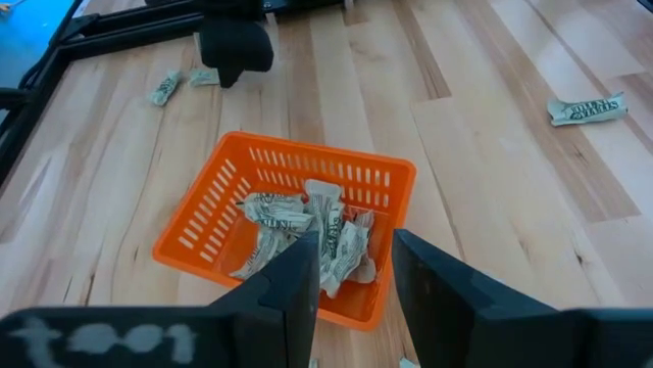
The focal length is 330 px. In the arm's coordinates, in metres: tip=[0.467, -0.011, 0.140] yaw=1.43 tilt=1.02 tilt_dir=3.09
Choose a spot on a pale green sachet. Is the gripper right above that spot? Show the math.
Pale green sachet: at (569, 112)
Where the gripper would land: (372, 318)
Offset right in the image ≈ 0.186 m
Offset up in the image ≈ 0.176 m
Image right, in the arm's axes = (cos(yaw), sin(yaw)) = (cos(1.43), sin(1.43)) = (0.140, 0.990)
Image up, in the arm's axes = (-sin(yaw), cos(yaw)) = (-0.990, 0.140)
Move = offset right · image right + offset up · image up = 0.186 · (0.140, 0.990) + 0.176 · (-0.990, 0.140) = (-0.148, 0.209) m
Target = tip + move = (0.467, -0.011) + (-0.148, 0.209) = (0.319, 0.198) m
Length of the move = √((-0.148)² + 0.209²) = 0.256 m
Lined up (within 0.02 m)? 0.256 ≥ 0.02, so no
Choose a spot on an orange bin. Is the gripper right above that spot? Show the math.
Orange bin: at (257, 164)
Where the gripper would land: (372, 318)
Offset right in the image ≈ -0.087 m
Offset up in the image ≈ 0.134 m
Image right, in the arm's axes = (cos(yaw), sin(yaw)) = (cos(1.43), sin(1.43)) = (0.140, 0.990)
Image up, in the arm's axes = (-sin(yaw), cos(yaw)) = (-0.990, 0.140)
Move = offset right · image right + offset up · image up = -0.087 · (0.140, 0.990) + 0.134 · (-0.990, 0.140) = (-0.145, -0.067) m
Target = tip + move = (0.467, -0.011) + (-0.145, -0.067) = (0.322, -0.078) m
Length of the move = √((-0.145)² + (-0.067)²) = 0.160 m
Lined up (within 0.02 m)? 0.160 ≥ 0.02, so no
